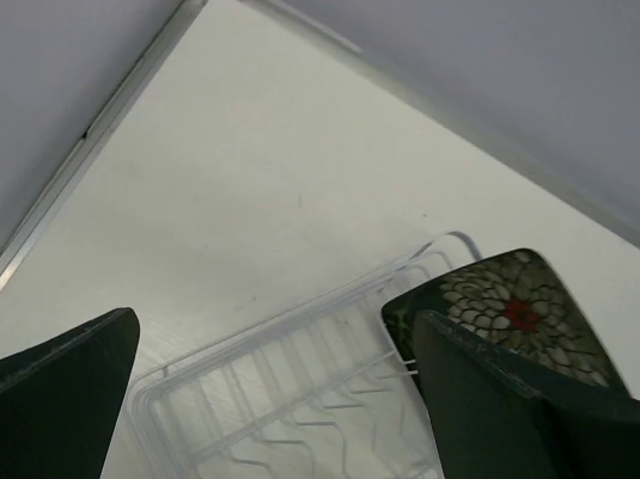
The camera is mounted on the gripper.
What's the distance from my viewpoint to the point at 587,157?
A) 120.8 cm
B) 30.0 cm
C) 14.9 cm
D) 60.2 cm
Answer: D
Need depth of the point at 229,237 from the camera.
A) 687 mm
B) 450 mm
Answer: B
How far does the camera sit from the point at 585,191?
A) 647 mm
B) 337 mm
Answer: A
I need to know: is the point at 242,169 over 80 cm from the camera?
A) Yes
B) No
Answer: B
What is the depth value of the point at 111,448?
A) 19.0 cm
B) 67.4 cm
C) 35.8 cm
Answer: C
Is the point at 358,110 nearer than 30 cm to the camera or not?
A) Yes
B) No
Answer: B
